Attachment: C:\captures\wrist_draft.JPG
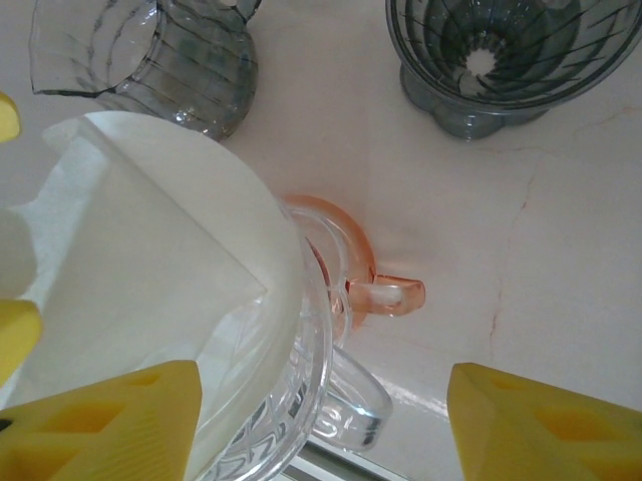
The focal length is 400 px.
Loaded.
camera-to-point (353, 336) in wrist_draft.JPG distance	26.6 cm
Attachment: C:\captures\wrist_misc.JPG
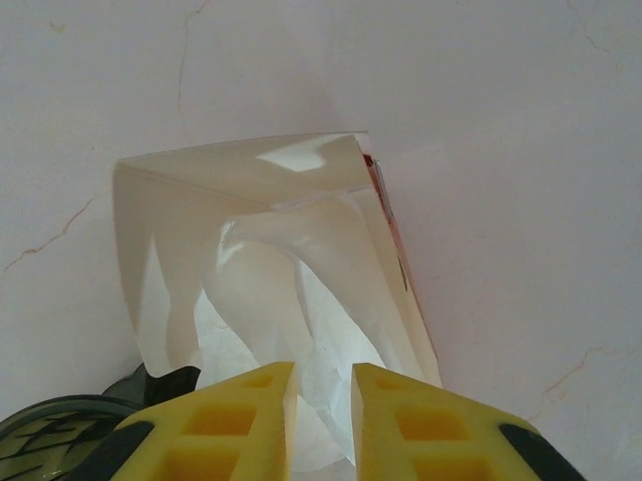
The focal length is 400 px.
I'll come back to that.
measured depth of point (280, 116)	20.5 cm
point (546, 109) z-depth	19.6 cm
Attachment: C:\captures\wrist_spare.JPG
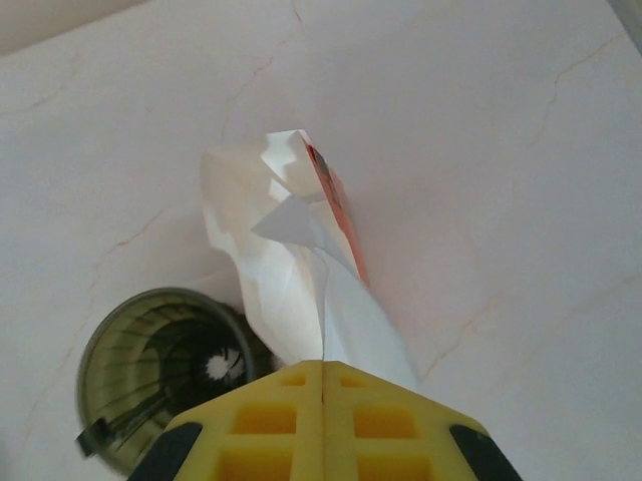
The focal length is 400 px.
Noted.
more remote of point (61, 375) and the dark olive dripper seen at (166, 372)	point (61, 375)
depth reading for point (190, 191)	33.2 cm
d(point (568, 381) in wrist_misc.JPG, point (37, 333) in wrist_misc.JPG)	27.9 cm
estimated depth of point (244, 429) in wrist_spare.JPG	7.0 cm
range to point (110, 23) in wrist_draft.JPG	24.8 cm
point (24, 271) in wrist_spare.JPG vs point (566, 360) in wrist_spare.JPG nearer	point (566, 360) in wrist_spare.JPG
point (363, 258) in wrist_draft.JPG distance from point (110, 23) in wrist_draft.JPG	22.0 cm
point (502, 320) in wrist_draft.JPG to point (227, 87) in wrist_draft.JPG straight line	22.2 cm
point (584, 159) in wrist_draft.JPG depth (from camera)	23.1 cm
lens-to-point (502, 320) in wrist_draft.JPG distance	24.5 cm
